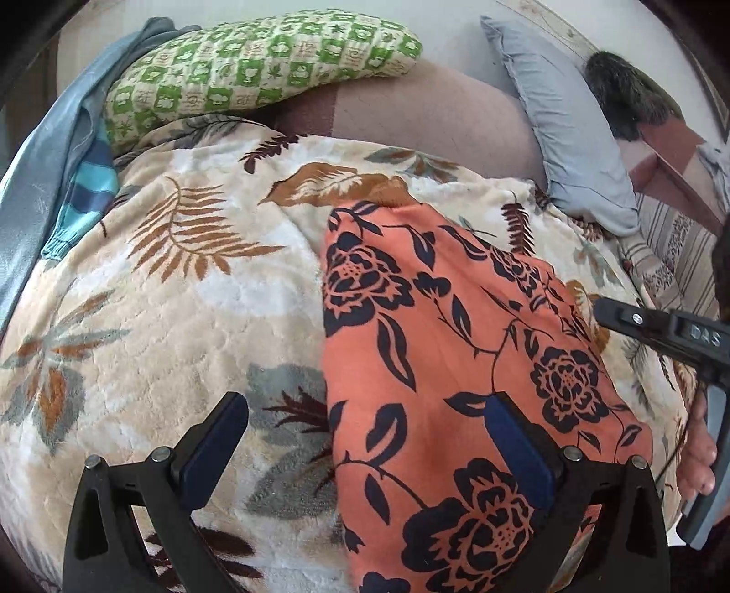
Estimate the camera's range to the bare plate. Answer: Not found.
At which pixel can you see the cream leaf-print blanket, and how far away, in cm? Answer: <182, 319>, 16.5 centimeters
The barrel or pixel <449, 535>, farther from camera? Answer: Not in frame.
